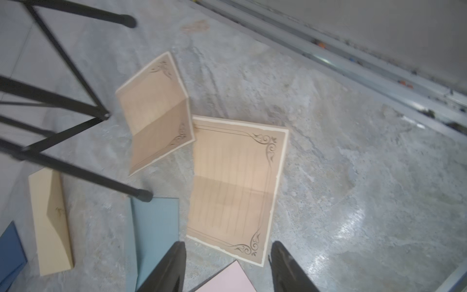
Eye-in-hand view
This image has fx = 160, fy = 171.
Teleop here, how wide is the sheet at (239, 150) so I can set the jaws?
(A) 129 mm (B) 70 mm
Answer:
(A) 129 mm
How far away from the viewer does the sheet at (239, 150) sit?
(A) 150 mm (B) 249 mm
Answer:
(B) 249 mm
